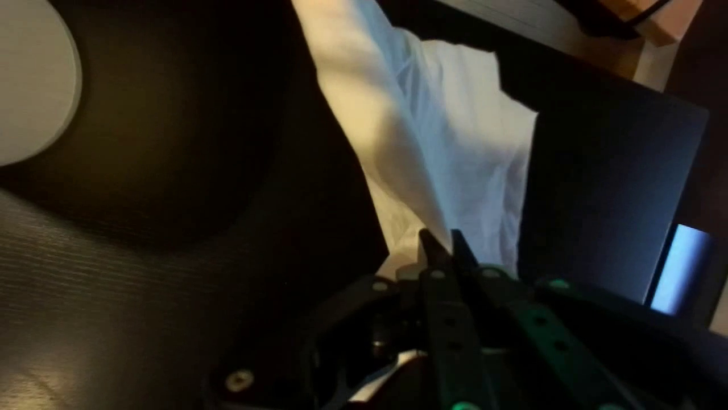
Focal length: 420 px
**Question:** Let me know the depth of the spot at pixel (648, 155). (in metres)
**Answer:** 0.47 m

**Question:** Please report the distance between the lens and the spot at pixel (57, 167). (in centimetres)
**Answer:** 35 cm

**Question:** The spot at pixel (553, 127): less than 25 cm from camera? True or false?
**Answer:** False

